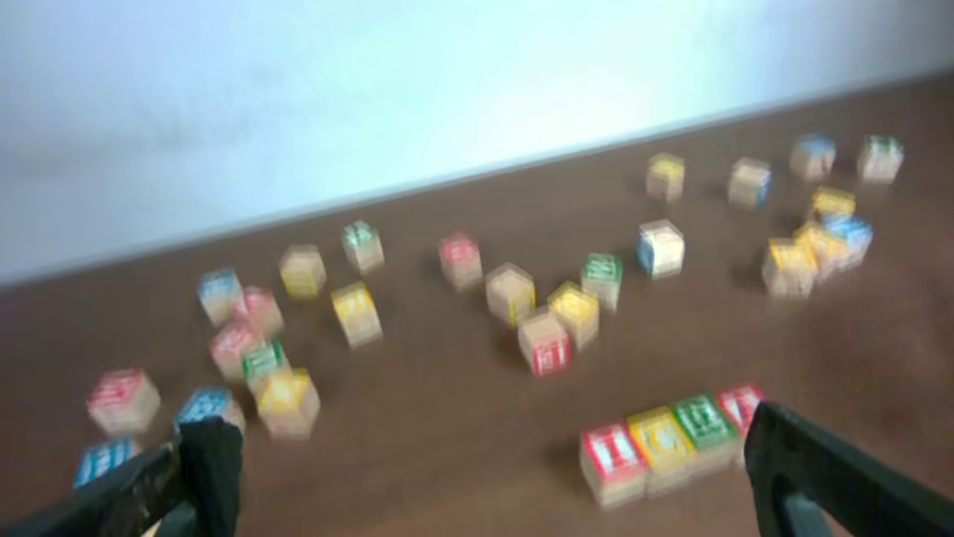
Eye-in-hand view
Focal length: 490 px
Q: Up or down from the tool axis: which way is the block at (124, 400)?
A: down
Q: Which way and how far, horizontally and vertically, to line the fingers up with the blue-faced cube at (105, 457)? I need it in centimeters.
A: 25.0 centimetres to the left, then 18.3 centimetres down
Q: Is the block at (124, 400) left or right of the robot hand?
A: left
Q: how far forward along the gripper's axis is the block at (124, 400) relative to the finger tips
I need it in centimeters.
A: 21.2 centimetres
